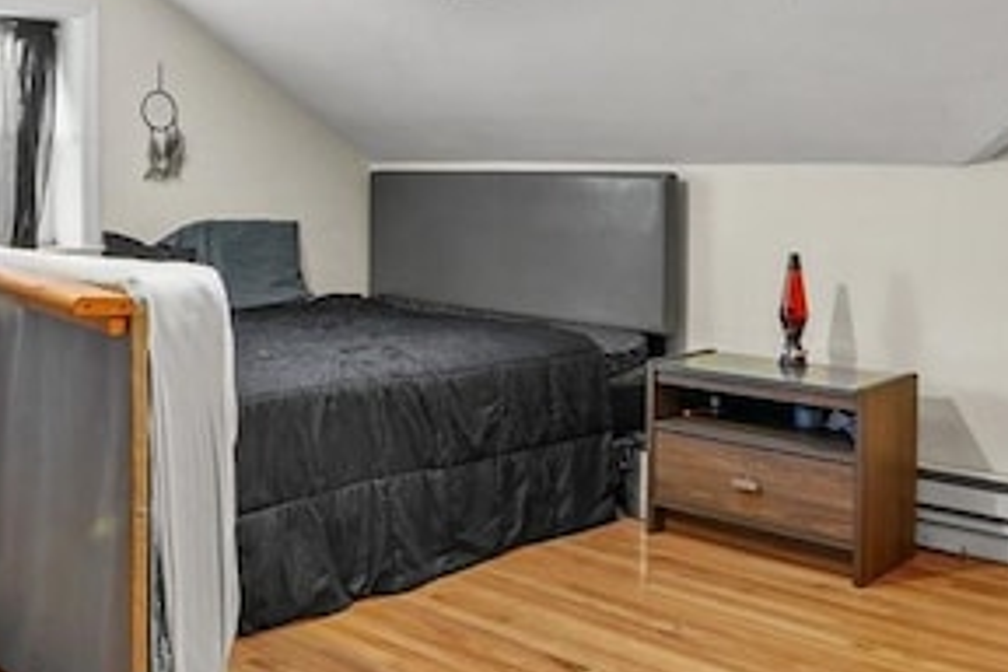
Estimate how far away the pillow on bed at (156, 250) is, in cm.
475.8
